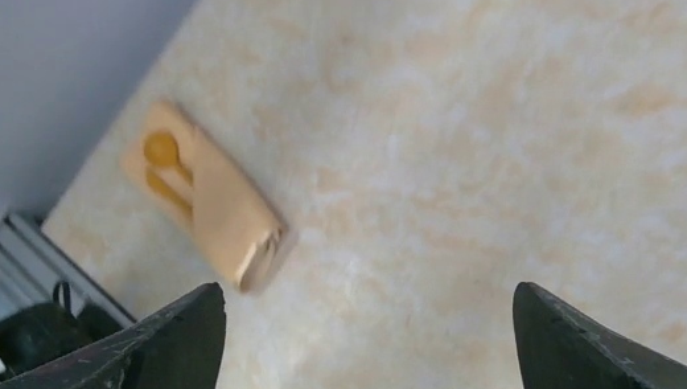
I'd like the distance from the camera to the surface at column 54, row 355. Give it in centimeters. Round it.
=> 50 cm
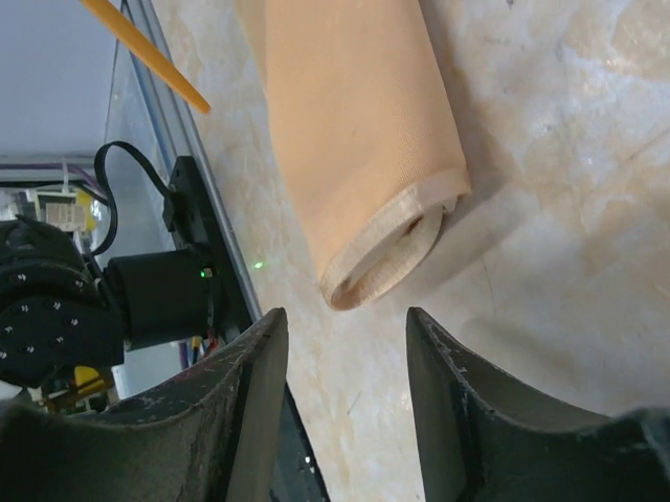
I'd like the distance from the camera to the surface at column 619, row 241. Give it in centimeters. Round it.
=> 11 cm
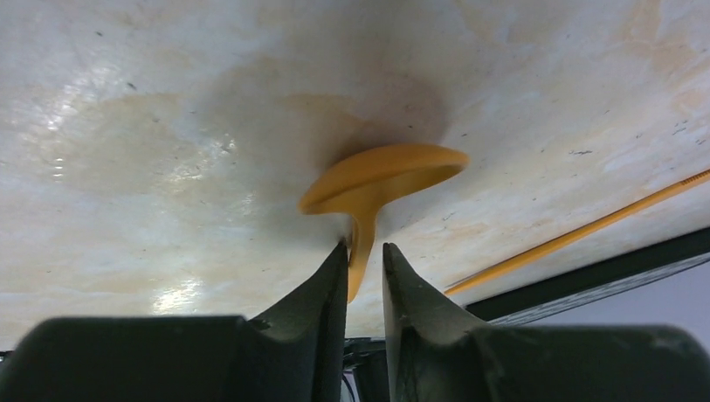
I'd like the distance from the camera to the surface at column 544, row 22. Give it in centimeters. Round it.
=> 7 cm
